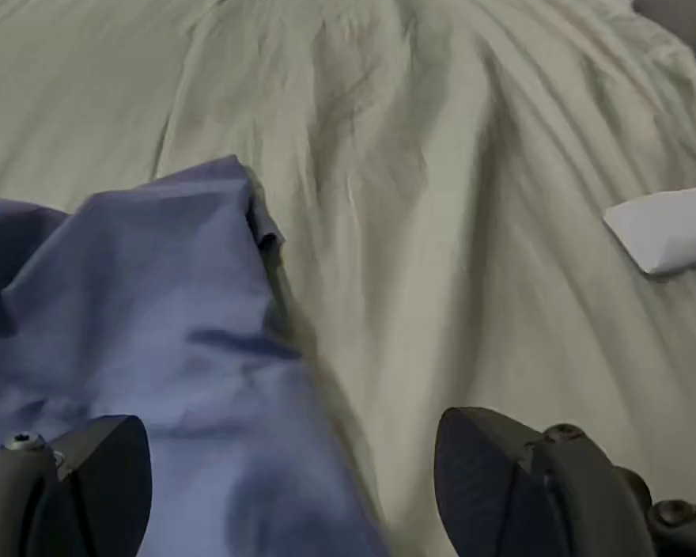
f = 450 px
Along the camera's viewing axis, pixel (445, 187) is 23.4 cm out.
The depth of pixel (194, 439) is 14.6 cm.
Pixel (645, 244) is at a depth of 21.3 cm.
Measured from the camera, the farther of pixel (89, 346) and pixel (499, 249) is pixel (499, 249).
